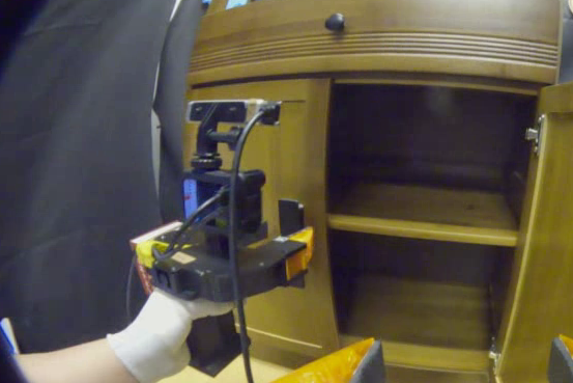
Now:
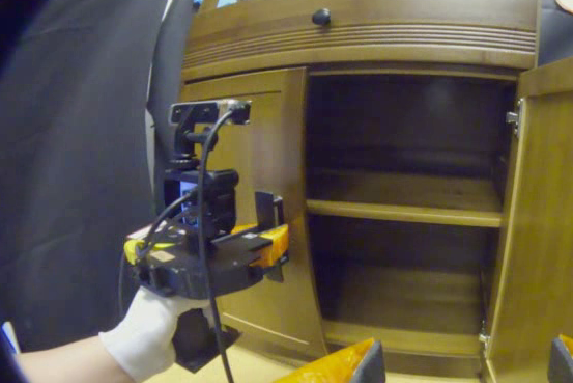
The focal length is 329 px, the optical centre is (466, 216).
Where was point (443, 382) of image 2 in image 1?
out of view
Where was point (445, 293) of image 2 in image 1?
[455, 308]
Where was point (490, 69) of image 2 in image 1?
[509, 82]
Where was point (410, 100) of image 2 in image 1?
[423, 109]
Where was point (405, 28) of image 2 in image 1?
[422, 37]
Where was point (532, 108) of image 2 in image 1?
[554, 126]
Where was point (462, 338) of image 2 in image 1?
[472, 354]
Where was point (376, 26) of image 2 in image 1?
[392, 34]
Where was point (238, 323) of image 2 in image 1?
[243, 333]
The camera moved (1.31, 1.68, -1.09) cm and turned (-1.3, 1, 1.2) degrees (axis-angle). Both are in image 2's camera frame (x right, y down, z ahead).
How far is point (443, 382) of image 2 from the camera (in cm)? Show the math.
In image 1: out of view, so can't triangulate
Depth by eye ≈ 58.0 cm
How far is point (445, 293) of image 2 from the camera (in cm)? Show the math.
In image 1: (455, 308)
Lens distortion: too large to triangulate
Depth by eye ≈ 74.4 cm
